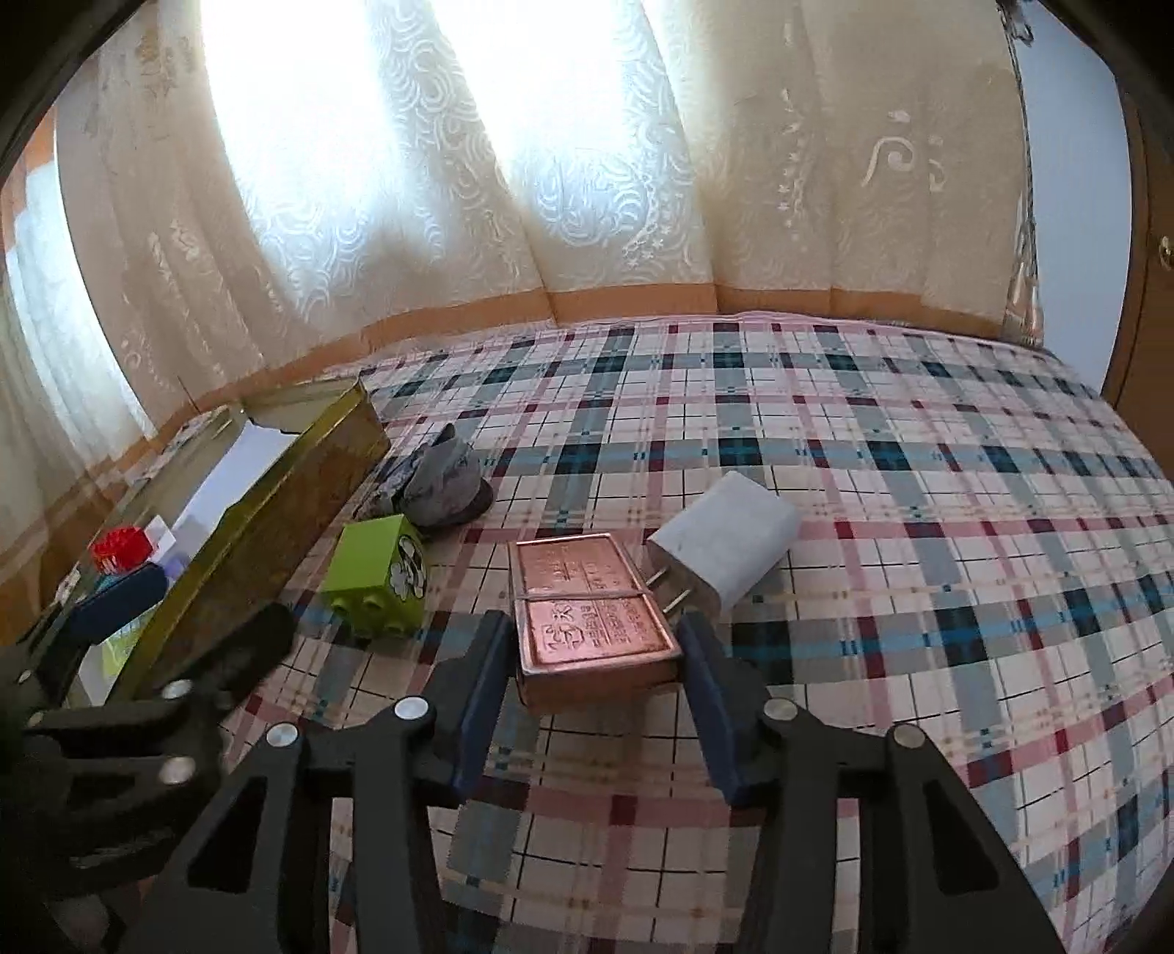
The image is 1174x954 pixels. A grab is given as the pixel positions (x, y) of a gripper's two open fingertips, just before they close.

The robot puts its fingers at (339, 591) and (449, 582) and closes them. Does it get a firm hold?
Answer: Yes

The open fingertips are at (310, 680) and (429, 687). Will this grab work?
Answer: No

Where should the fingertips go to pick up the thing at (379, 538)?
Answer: [[316, 606], [472, 583]]

